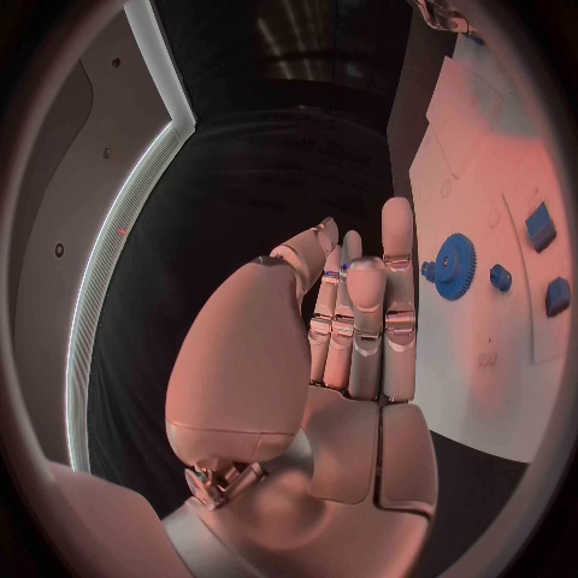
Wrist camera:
Let me know the depth of point (254, 145). 83.4 cm.
What depth does the camera see point (271, 139) at? 82.9 cm.
How far off is point (180, 265) from whoever took this picture? 69.3 cm.
Which would the camera see as farther away: point (418, 212) or point (226, 225)? Point (226, 225).
Tell me how far into the scene point (224, 186) sits, measured from the camera. 77.7 cm.
